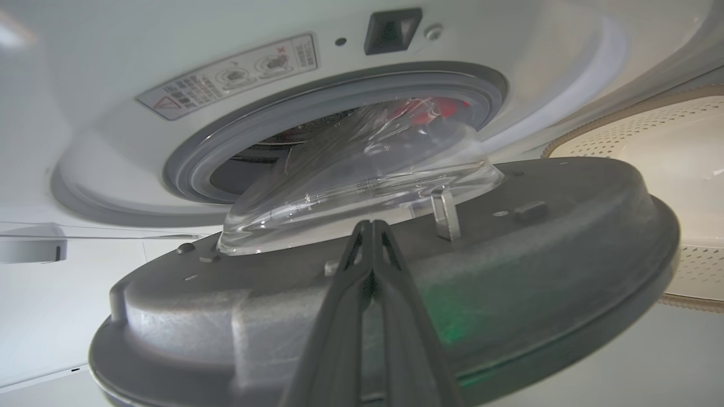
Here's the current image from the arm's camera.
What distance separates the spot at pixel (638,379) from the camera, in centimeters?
About 47.5 cm.
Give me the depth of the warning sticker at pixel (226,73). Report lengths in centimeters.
About 10.9 cm.
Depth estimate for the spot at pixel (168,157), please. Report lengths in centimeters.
About 16.5 cm.
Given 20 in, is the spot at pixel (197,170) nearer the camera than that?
Yes.
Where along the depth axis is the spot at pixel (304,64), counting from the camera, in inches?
About 4.6 in.
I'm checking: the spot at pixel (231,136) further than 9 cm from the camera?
Yes.
